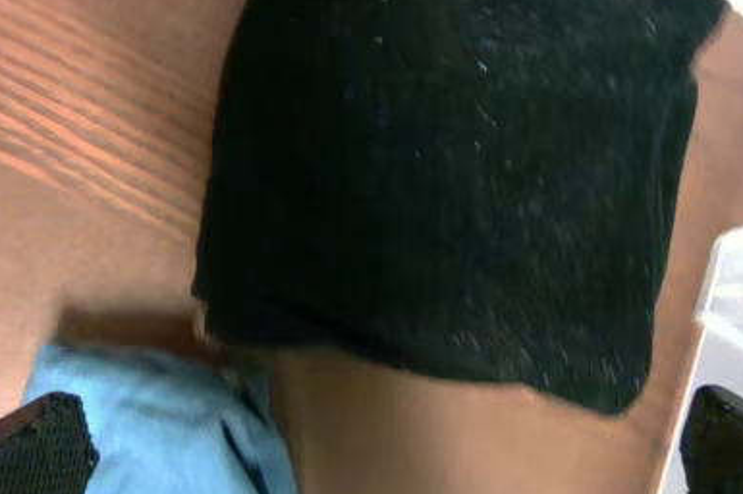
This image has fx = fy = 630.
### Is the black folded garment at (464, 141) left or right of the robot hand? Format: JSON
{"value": "right"}

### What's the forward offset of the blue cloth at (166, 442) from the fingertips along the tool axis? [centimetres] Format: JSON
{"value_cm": 10.2}

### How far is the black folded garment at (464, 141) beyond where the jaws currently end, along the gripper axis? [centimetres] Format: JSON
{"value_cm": 23.5}

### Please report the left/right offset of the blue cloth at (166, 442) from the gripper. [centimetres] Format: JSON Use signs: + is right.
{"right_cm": -7.7}

